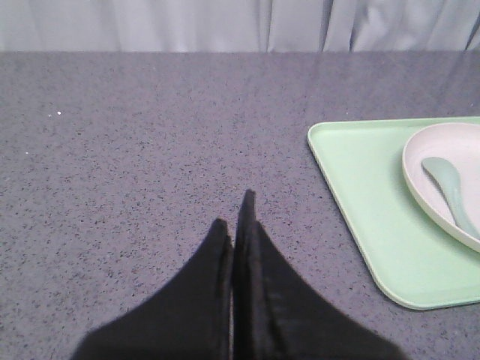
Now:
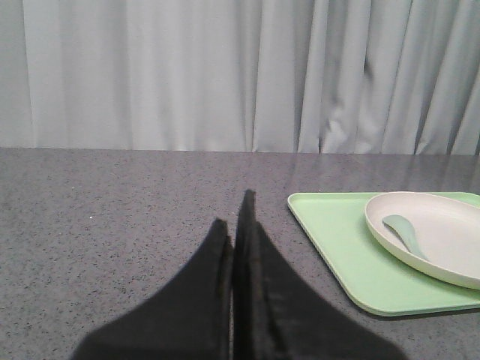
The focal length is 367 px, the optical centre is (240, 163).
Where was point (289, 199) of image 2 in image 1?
[309, 132]
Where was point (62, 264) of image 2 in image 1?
[38, 235]
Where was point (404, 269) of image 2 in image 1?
[442, 236]
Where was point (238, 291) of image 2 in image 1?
on the gripper
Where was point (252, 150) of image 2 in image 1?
[267, 49]
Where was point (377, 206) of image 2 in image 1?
[417, 143]
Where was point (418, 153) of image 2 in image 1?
[470, 49]
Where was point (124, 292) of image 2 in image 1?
[110, 276]
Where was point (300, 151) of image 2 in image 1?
[326, 49]
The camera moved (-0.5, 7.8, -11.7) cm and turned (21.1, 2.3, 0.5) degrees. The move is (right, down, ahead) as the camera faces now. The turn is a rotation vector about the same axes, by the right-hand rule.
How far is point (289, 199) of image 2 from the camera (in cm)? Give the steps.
In image 1: (309, 132)
Lens distortion: small
Without the rotation = (309, 132) rotated by (-21.1, -2.3, -0.5) degrees = (296, 269)
Disparity in y = 269 - 199 = 70 px
Pixels from centre = 269 - 163 = 106 px
Depth = (focal length × move down - pixels from centre × move ahead) / disparity = (367 × 7.8 - 106 × (-11.7)) / 70 = (2862.6 - (-1240.2)) / 70 = 4102.8 / 70 = 58.6 cm
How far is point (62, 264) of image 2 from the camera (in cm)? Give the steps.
In image 1: (38, 235)
Lens distortion: small
Without the rotation = (38, 235) rotated by (-21.1, -2.3, -0.5) degrees = (-16, 401)
Disparity in y = 401 - 264 = 137 px
Pixels from centre = 401 - 163 = 238 px
Depth = (focal length × move down - pixels from centre × move ahead) / disparity = (367 × 7.8 - 238 × (-11.7)) / 137 = (2862.6 - (-2784.6)) / 137 = 5647.2 / 137 = 41.2 cm
